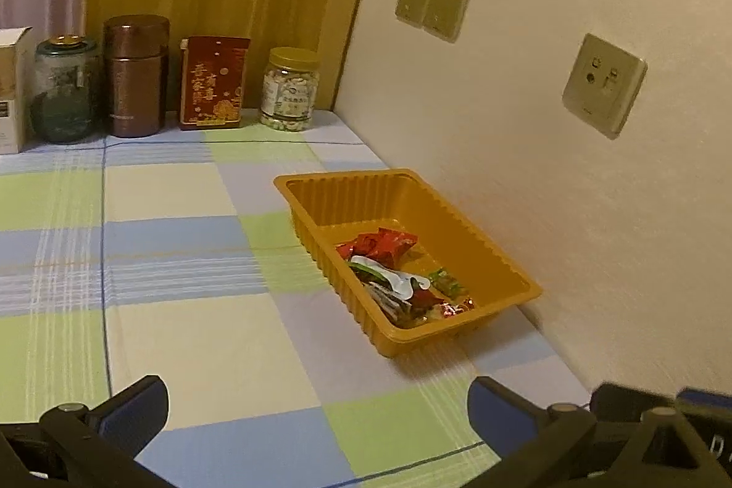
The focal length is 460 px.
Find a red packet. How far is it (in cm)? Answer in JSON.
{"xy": [214, 82], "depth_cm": 71.5}
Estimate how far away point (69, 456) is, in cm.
7.2
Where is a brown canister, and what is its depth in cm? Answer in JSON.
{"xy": [135, 76], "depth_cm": 65.0}
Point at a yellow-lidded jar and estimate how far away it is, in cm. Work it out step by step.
Location: (291, 88)
Edge pixels: (262, 85), (316, 93)
Apparent size = sqrt((316 - 262)^2 + (93 - 85)^2) = 55 px
Physical size: about 9.7 cm
Depth = focal length * physical size / apparent size = 460 * 9.7 / 55 = 81.1 cm
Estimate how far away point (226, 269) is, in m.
0.503
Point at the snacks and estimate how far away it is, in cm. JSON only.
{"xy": [396, 279], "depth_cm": 46.0}
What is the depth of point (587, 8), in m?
0.383
